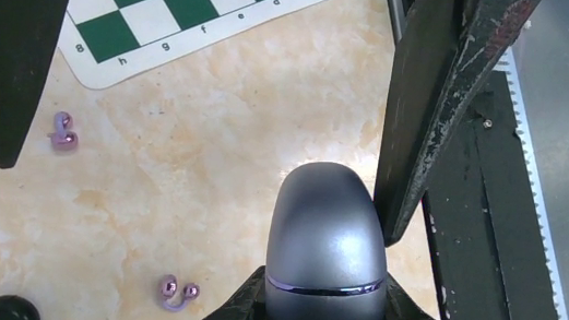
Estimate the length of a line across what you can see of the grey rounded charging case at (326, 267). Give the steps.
Physical size ≈ 2.7 cm
Edges: (265, 267), (386, 267)
Size in the image = 386 − 265 = 121 px
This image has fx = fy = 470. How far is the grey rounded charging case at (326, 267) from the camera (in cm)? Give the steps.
Depth = focal length × physical size / size in the image = 470 × 2.7 / 121 = 10.5 cm
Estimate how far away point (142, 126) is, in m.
0.377
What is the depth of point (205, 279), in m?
0.368
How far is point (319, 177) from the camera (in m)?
0.117
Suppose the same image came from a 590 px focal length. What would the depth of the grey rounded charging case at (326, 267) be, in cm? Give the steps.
Depth = focal length × physical size / size in the image = 590 × 2.7 / 121 = 13.2 cm
